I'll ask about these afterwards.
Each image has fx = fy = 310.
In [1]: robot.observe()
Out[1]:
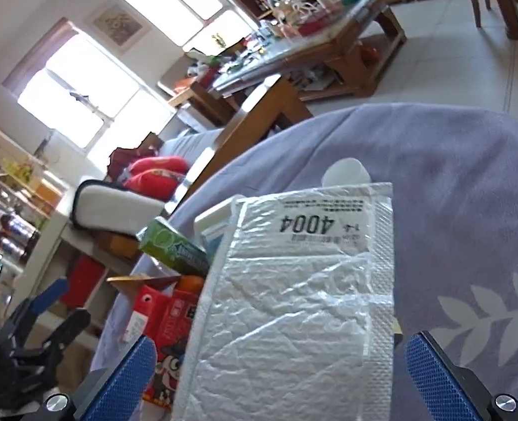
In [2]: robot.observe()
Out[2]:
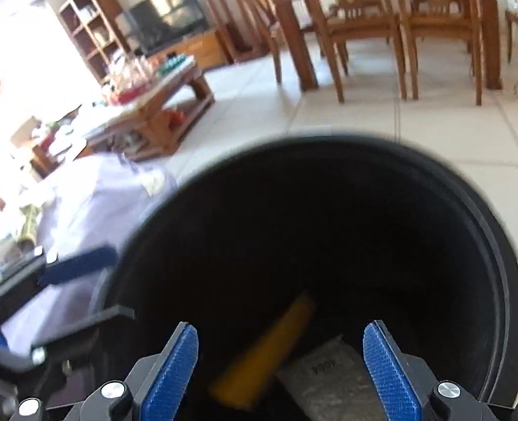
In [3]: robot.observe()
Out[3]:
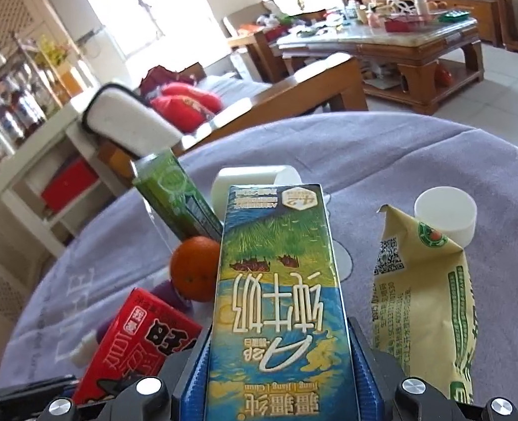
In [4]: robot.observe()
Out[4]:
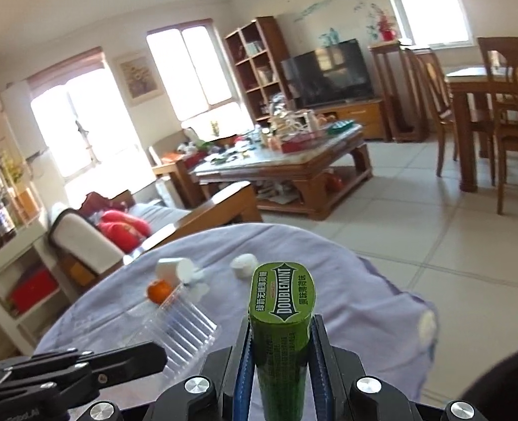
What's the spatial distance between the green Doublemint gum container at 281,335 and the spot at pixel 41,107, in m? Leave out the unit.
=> 4.02
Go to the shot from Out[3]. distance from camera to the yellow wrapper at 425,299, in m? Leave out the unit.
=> 0.11
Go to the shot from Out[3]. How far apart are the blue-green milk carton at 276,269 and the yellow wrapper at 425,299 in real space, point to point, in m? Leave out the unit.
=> 0.06
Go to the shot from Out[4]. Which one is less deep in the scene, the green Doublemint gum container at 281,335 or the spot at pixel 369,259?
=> green Doublemint gum container at 281,335
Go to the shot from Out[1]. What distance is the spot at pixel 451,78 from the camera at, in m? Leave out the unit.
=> 1.33
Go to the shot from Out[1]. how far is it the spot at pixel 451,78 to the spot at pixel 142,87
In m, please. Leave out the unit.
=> 3.19
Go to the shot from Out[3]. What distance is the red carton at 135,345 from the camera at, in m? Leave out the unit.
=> 0.12
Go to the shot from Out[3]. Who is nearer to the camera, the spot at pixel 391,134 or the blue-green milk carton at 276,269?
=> blue-green milk carton at 276,269
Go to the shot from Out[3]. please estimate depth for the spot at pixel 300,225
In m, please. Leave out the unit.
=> 0.14
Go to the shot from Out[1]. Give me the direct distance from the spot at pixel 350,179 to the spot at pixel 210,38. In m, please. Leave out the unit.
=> 4.15
